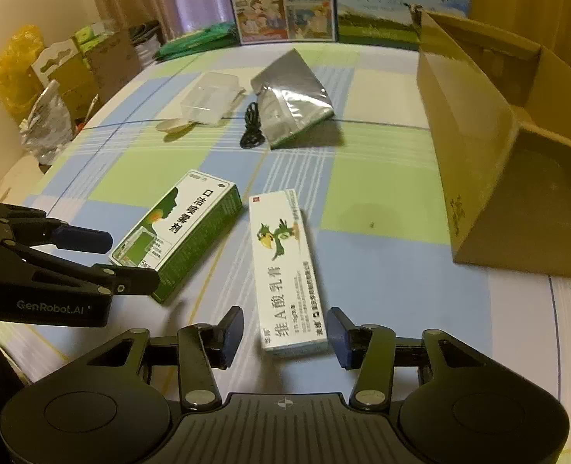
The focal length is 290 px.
Checking: how far is the white cream box located at [286, 270] from my camera right now, in cm? A rough figure will do.
=> ~17 centimetres
What depth would a depth sensor at the camera report for the spot at [176, 324], in cm? A rough figure will do.
=> ~20 centimetres
What's the range from the camera to the spot at [140, 179], in cm? A rough figure will do.
=> ~32 centimetres
